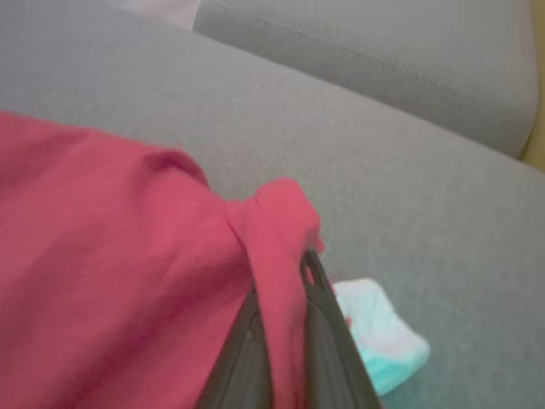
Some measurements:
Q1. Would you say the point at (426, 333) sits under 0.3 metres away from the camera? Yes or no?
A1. Yes.

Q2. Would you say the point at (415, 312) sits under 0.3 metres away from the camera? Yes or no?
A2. Yes.

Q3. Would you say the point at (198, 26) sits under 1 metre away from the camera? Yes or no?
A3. Yes.

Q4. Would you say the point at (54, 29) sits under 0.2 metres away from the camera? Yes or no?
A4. No.

